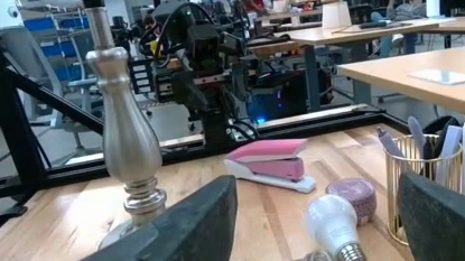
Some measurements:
What does the lightbulb seen at (331, 218) measure across in cm?
Answer:
4.6cm
Okay, and how long is the lightbulb seen at (331, 218) in cm?
Answer:
8.2cm
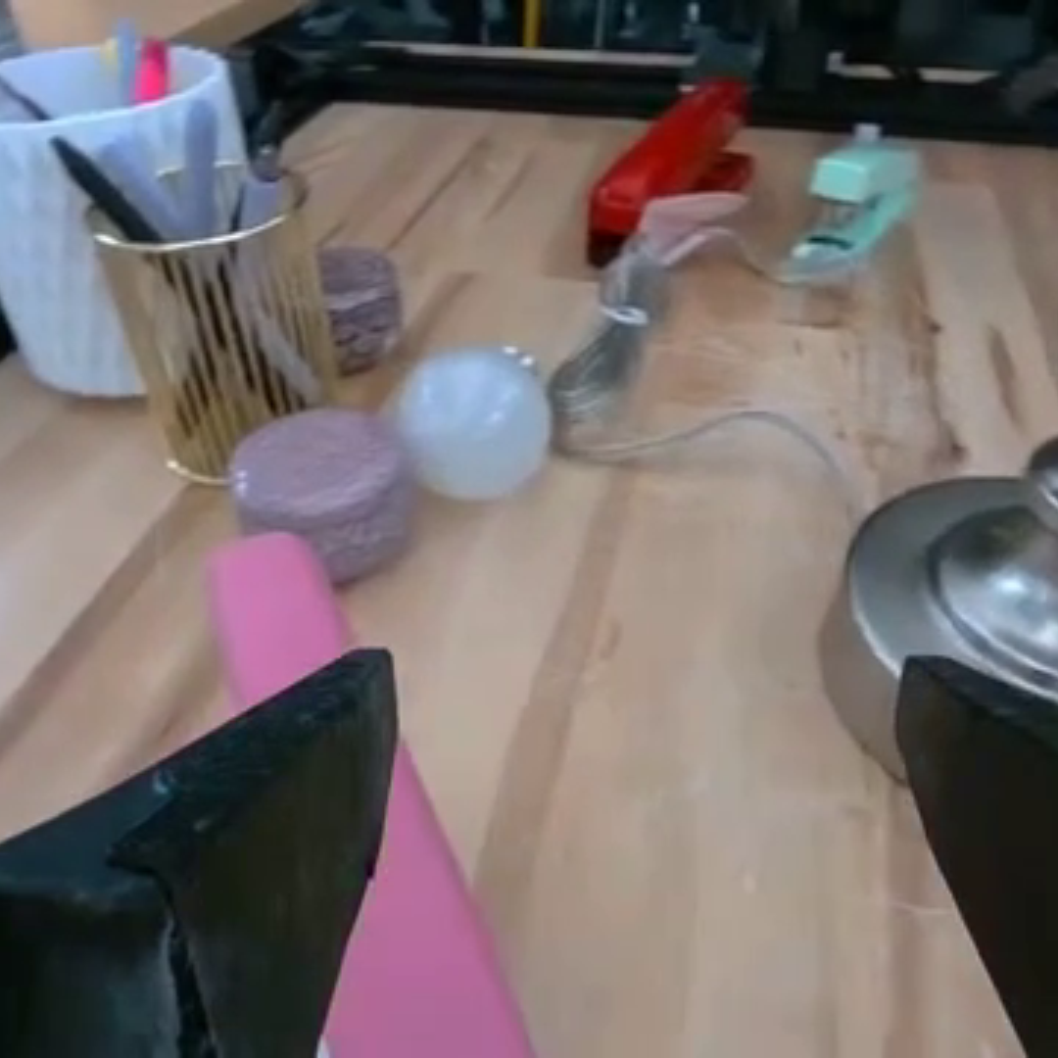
What does the white lightbulb seen at (465, 407) measure across in cm?
Answer:
5.7cm
